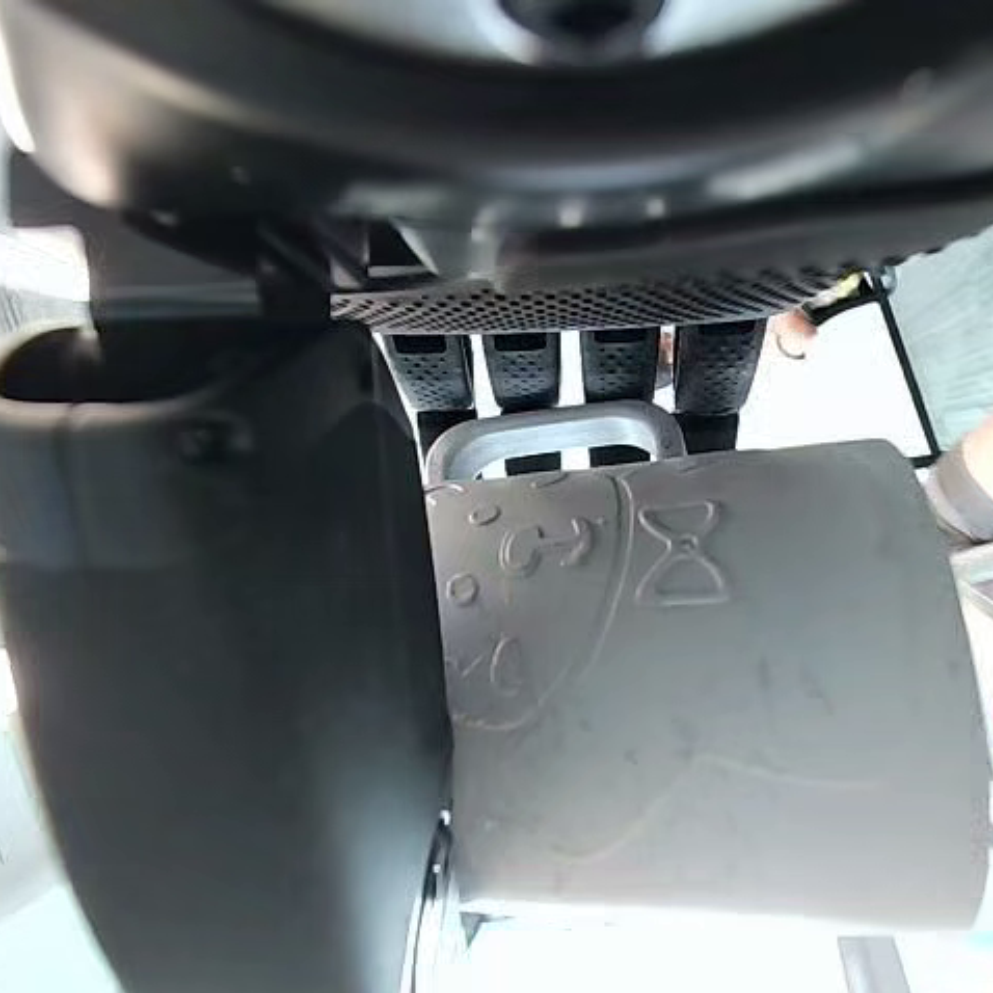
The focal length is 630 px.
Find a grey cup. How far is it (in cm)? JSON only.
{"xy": [705, 686], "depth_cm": 7.4}
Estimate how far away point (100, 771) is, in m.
0.043
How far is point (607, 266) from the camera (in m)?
0.061
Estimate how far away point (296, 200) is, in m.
0.049
